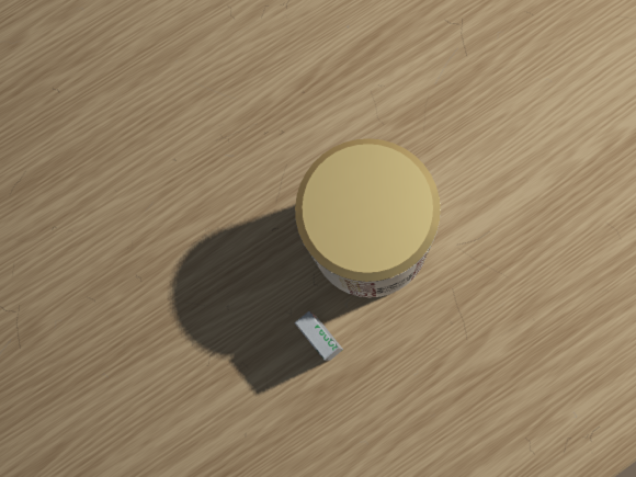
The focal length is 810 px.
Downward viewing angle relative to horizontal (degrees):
80
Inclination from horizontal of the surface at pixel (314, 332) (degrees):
0
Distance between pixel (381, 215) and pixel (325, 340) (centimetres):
9
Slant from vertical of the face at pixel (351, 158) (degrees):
90
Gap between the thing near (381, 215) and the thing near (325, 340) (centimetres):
2
